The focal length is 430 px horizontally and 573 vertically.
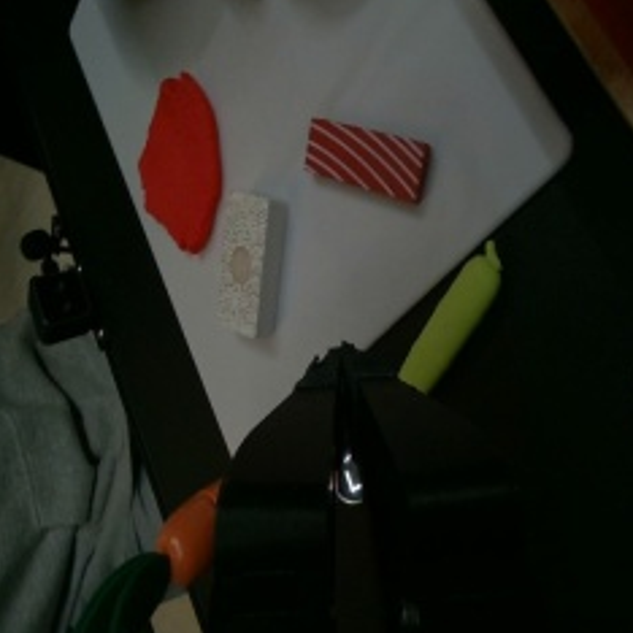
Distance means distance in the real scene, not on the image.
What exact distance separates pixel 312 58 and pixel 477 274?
14.4 centimetres

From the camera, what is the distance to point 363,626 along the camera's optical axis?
27.6cm

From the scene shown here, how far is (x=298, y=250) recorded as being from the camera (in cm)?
28.1

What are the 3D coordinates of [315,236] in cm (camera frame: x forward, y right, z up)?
(27.4, -0.1, 3.8)

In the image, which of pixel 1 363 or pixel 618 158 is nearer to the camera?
pixel 618 158

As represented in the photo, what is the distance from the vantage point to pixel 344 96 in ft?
0.837

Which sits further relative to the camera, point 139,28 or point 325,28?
point 139,28

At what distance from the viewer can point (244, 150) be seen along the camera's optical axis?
29.9 cm

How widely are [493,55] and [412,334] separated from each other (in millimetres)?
117

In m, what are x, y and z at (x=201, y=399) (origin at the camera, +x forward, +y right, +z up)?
(0.344, -0.093, -0.050)

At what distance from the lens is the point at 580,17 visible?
189 millimetres

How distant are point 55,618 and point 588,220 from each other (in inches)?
30.02

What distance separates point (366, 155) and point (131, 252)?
245mm

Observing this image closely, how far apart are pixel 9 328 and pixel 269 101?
0.639 meters

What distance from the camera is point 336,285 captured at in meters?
0.268

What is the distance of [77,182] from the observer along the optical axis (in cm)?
42.7

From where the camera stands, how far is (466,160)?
22.2 centimetres

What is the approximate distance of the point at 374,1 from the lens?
0.242m

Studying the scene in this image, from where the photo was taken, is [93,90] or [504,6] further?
[93,90]

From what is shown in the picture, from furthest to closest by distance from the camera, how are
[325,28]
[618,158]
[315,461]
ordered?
[325,28], [618,158], [315,461]

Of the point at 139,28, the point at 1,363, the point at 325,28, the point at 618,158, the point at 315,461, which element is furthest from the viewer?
the point at 1,363

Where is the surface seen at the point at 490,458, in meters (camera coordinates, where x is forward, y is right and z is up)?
(0.077, 0.032, -0.020)

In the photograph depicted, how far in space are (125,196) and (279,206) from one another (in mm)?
186
